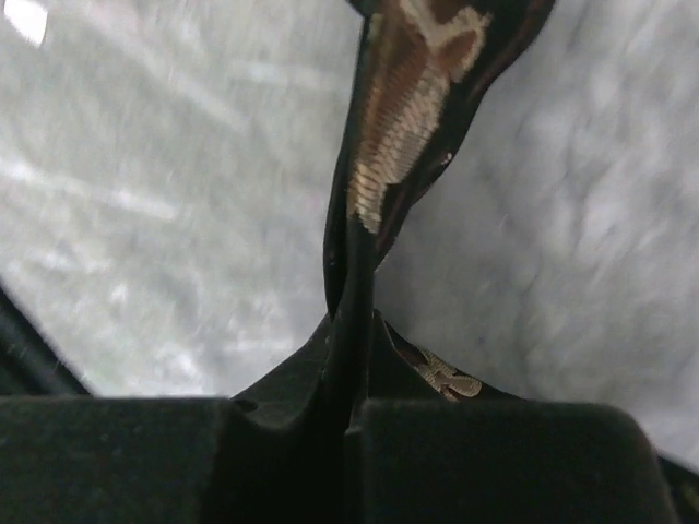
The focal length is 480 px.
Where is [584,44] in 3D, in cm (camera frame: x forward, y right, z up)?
(9.7, 5.0, 4.6)

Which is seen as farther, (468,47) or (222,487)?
(468,47)

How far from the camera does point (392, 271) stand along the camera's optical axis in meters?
0.14

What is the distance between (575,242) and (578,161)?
0.03m

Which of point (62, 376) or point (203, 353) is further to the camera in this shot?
point (62, 376)

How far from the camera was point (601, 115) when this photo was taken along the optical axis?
10.5 cm

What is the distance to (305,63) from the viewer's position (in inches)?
4.36

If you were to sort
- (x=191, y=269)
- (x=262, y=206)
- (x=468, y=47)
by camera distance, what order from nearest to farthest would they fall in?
(x=468, y=47)
(x=262, y=206)
(x=191, y=269)

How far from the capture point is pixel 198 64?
0.380 ft

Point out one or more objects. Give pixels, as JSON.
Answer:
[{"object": "tie", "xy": [399, 121]}]

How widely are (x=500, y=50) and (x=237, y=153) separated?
71 mm

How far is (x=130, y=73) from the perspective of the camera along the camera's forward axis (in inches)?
4.75

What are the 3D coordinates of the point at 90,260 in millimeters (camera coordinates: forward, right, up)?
(167, -89, 1)

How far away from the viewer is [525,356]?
158mm

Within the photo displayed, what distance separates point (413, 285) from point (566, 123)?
0.06 meters

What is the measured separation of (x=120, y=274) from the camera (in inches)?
6.64

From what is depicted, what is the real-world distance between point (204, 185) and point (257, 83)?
0.04 metres

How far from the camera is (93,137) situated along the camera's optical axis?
0.14 m
